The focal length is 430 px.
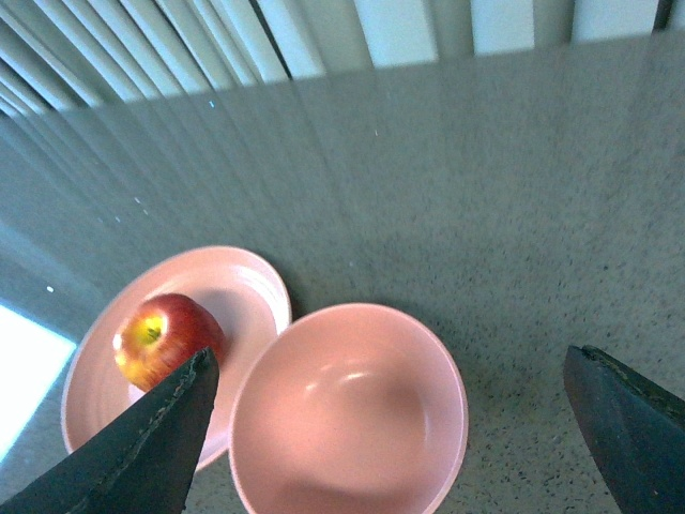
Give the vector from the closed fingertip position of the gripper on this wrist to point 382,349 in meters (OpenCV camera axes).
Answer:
(0.018, 0.035, 0.180)

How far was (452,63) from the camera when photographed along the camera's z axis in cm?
49.3

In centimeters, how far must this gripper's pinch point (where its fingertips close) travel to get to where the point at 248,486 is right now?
18.1

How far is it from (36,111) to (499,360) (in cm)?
98.7

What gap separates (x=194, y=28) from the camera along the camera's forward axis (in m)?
0.569

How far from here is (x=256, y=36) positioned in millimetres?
552

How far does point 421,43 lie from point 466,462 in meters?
0.451

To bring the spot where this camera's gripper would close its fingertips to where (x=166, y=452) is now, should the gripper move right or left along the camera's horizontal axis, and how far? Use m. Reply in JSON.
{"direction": "left", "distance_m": 0.040}

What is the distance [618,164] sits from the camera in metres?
0.339

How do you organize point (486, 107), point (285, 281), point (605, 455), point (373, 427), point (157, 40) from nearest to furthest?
point (605, 455)
point (373, 427)
point (285, 281)
point (486, 107)
point (157, 40)

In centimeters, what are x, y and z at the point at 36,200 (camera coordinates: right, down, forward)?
(-46.0, -9.2, 63.4)

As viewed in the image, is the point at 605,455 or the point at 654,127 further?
the point at 654,127

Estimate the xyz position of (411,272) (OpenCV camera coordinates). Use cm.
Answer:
(5.5, 0.8, 34.3)

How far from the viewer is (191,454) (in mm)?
86

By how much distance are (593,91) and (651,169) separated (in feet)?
0.361

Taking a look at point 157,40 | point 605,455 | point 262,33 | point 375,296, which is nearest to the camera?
point 605,455

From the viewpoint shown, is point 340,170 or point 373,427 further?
point 340,170

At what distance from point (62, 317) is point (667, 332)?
21.03 inches

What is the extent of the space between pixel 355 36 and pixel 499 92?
0.204 m

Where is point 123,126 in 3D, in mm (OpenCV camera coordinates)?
(-353, -218, 681)

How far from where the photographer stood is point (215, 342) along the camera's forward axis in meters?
0.315

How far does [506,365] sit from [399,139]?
262mm

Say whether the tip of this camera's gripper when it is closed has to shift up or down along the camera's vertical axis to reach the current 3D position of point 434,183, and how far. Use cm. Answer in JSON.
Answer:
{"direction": "up", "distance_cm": 9.5}

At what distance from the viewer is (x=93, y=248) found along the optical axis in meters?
0.510

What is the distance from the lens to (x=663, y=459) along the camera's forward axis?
73 mm

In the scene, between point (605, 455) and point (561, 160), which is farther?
point (561, 160)

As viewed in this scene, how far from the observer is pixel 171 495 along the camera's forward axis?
0.079 metres
